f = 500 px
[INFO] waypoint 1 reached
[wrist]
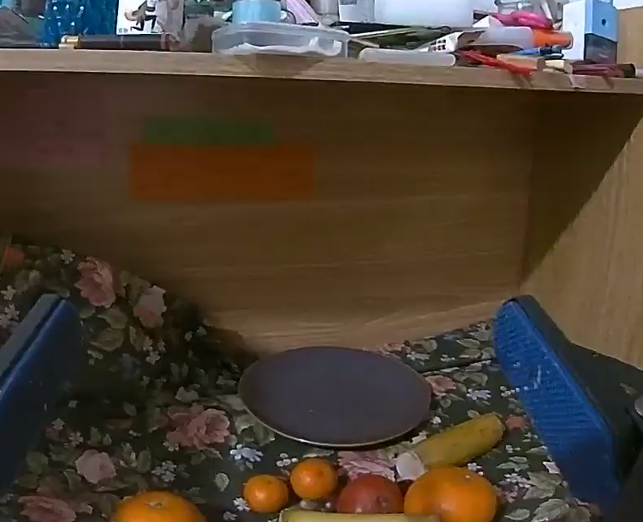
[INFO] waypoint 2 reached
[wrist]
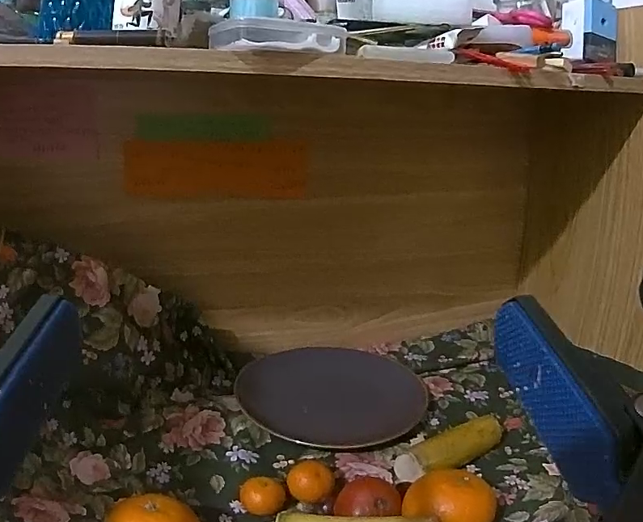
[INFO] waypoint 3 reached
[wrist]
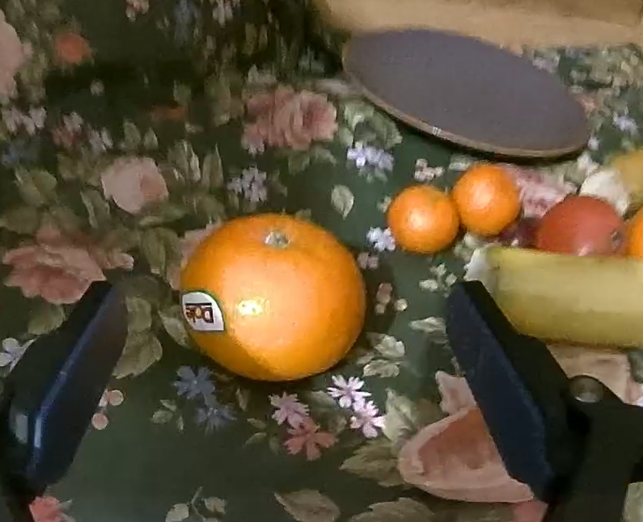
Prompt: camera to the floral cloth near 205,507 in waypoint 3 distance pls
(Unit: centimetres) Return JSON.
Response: {"estimate_cm": 13.4}

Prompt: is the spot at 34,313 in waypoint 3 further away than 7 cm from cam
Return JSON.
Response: {"estimate": true}

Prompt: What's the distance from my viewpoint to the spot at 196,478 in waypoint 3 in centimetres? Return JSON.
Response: {"estimate_cm": 14.0}

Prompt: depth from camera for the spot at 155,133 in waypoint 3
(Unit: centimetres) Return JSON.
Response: {"estimate_cm": 26.9}

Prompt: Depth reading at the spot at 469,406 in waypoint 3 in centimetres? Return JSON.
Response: {"estimate_cm": 16.4}

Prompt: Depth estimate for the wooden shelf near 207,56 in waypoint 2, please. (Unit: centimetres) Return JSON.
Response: {"estimate_cm": 28.9}

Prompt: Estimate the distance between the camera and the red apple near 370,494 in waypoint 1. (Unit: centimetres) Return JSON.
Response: {"estimate_cm": 33.1}

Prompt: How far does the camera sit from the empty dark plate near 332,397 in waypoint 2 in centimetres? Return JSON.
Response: {"estimate_cm": 51.8}

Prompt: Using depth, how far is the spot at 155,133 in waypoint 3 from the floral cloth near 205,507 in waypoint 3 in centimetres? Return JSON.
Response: {"estimate_cm": 21.0}

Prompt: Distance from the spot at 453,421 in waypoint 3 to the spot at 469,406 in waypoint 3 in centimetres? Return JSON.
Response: {"estimate_cm": 0.9}

